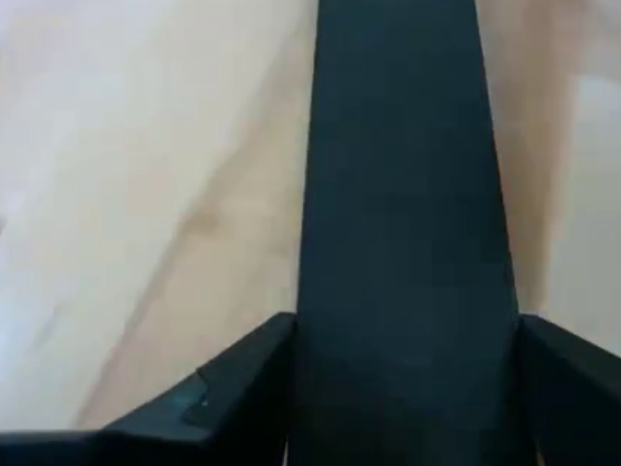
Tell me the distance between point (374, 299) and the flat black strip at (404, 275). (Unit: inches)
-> 0.4in
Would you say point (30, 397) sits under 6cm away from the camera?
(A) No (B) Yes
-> A
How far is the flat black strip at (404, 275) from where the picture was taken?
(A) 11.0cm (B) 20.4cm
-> A
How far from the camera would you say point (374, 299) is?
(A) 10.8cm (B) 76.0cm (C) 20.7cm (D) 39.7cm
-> A
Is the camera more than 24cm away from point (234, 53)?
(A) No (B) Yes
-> A
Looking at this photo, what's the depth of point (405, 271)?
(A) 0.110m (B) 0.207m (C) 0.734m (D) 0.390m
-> A
